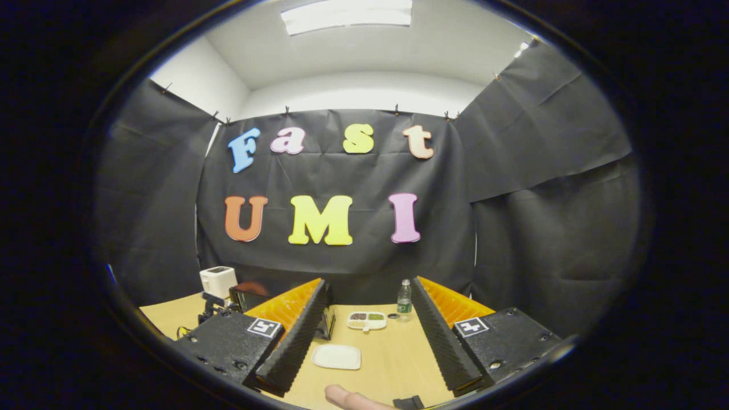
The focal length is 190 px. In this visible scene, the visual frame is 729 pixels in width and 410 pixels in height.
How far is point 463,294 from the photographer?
2.857ft

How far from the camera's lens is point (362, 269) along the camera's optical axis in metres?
0.904

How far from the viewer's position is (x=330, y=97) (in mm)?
1340

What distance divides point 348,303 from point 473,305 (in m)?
0.938

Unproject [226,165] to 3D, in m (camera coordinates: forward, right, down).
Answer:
(0.979, -0.988, -0.340)

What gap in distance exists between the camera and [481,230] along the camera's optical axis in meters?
0.876

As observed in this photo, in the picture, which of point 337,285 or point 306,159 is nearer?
point 337,285

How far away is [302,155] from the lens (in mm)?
1052

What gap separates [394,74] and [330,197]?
69.43 inches

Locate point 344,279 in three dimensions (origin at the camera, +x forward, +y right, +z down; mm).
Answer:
(888, -114, 422)

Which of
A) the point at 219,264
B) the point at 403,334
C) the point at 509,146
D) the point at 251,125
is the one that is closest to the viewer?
the point at 403,334

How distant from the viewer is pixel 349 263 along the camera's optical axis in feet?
2.984

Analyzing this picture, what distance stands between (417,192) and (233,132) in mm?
1455

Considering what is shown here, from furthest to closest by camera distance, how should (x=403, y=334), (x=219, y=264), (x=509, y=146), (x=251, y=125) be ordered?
(x=251, y=125)
(x=219, y=264)
(x=509, y=146)
(x=403, y=334)

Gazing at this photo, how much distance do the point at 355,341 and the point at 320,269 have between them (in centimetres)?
49.2

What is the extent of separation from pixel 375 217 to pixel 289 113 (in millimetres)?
1077

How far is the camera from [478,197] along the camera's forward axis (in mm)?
921

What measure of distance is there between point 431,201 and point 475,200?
0.275 metres

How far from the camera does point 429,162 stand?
105.6 centimetres

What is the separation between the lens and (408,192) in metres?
1.010

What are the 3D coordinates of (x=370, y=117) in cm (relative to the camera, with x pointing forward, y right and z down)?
(115.8, 3.2, -73.7)

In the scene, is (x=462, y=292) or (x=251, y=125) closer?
(x=462, y=292)

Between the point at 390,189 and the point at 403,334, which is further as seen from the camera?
the point at 390,189
